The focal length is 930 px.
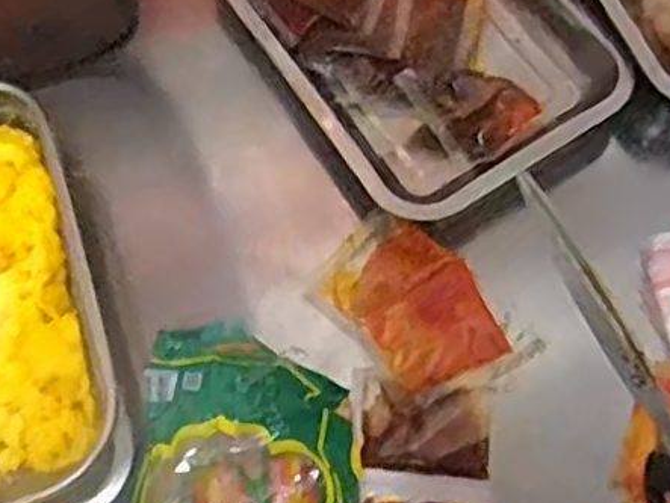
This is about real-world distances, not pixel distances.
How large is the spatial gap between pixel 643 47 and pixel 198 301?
393 millimetres

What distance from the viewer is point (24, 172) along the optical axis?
61.7 centimetres

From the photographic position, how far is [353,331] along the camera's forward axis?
2.045 ft

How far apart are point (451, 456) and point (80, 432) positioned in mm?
232

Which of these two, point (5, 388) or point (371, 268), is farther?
point (371, 268)

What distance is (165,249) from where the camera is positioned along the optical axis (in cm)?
75.4

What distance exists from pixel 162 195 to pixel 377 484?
1.048ft

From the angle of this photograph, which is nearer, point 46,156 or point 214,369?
point 214,369

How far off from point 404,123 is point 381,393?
193 millimetres

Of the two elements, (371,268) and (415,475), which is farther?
(371,268)

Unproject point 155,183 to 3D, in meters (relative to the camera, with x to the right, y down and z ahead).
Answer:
(-0.150, -0.056, 0.763)

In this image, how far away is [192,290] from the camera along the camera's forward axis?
0.767m

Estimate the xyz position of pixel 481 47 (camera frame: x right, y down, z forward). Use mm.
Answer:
(111, -156, 710)

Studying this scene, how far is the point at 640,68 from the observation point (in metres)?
0.630

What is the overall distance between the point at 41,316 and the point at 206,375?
0.135m

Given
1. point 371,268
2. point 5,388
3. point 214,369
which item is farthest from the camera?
point 371,268

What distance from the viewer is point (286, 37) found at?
67.5 centimetres

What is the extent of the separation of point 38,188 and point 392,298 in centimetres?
24.8

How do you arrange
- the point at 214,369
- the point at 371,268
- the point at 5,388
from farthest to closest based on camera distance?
the point at 371,268 → the point at 5,388 → the point at 214,369

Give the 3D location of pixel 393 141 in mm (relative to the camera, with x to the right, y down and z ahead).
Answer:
(41, -78, 660)

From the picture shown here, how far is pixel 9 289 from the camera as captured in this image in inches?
22.98

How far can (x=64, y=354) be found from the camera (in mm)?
581

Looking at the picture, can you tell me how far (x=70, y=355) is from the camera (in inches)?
22.91
